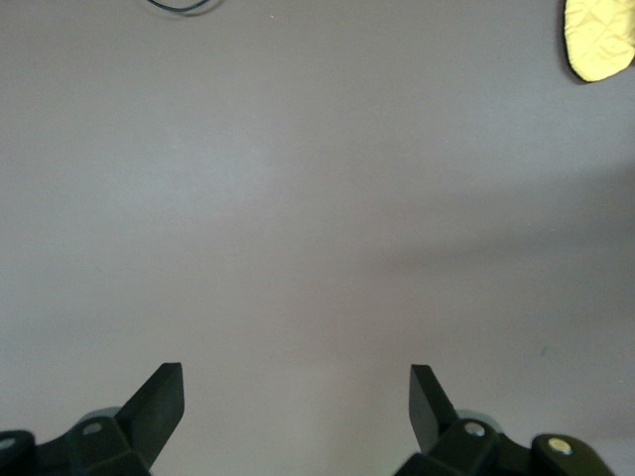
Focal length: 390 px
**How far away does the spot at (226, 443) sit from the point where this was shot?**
Estimated at 68.0 cm.

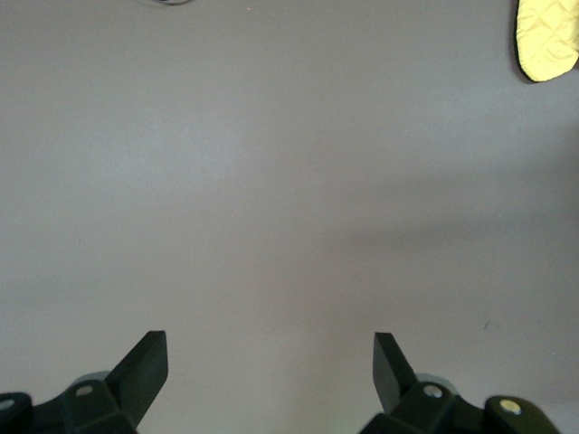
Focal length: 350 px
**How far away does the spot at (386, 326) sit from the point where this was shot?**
Estimated at 63.9 cm.

